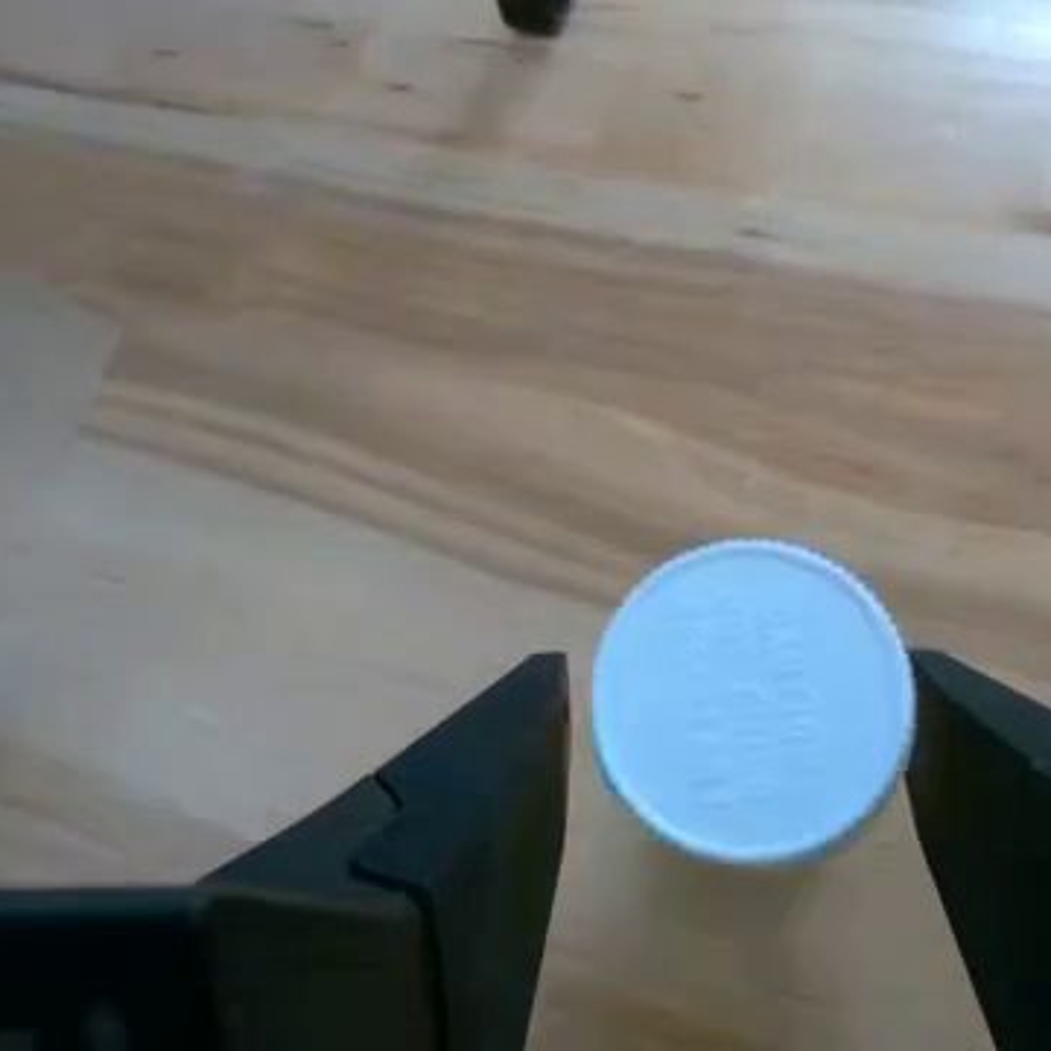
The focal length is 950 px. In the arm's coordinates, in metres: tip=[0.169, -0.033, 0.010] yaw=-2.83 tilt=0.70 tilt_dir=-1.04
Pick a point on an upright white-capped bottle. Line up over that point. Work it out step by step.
Upright white-capped bottle: pixel (748, 702)
Going straight down, the gripper lands at: (748, 683)
Gap right in the picture ≈ 0.001 m
Gap up in the picture ≈ -0.006 m
Picture right, in the arm's axes = (cos(yaw), sin(yaw)) = (cos(-2.83), sin(-2.83)) = (-0.952, -0.307)
Picture up, in the arm's axes = (-sin(yaw), cos(yaw)) = (0.307, -0.952)
Move = gap right · picture right + gap up · picture up = 0.001 · (-0.952, -0.307) + (-0.006) · (0.307, -0.952) = (-0.003, 0.005) m
Target = tip + move = (0.169, -0.033) + (-0.003, 0.005) = (0.166, -0.028) m
Length of the move = √((-0.003)² + 0.005²) = 0.006 m
Already lined up (within 0.02 m)? 0.006 < 0.02, so yes
